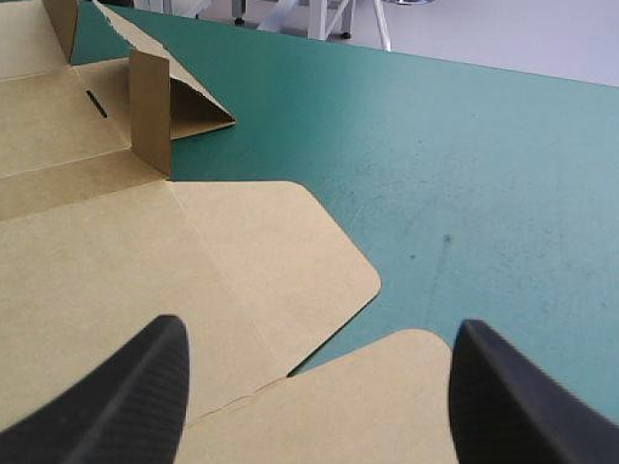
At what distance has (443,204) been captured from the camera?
0.488m

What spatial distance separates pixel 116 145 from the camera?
52.2 cm

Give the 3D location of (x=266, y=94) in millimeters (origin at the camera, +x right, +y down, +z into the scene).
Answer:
(-45, -145, 625)

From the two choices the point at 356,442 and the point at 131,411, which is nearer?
the point at 131,411

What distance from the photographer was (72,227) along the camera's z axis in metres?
0.429

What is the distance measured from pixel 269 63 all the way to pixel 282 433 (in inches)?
18.82

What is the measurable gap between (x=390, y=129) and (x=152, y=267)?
286 millimetres

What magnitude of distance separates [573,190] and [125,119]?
40.7 cm

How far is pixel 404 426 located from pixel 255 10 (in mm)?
2716

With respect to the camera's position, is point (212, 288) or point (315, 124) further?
point (315, 124)

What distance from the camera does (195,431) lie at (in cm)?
31.2

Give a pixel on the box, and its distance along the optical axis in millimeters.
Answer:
(108, 266), 400 millimeters

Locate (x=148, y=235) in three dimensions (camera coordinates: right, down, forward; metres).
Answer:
(-0.114, 0.002, 0.429)

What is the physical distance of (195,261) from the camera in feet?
1.350

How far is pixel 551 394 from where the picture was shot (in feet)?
0.301

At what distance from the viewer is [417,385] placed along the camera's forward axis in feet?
1.136

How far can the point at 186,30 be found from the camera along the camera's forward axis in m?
0.749

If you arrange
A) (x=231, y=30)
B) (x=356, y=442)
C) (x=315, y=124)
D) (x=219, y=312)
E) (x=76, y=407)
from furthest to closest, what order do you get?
(x=231, y=30), (x=315, y=124), (x=219, y=312), (x=356, y=442), (x=76, y=407)
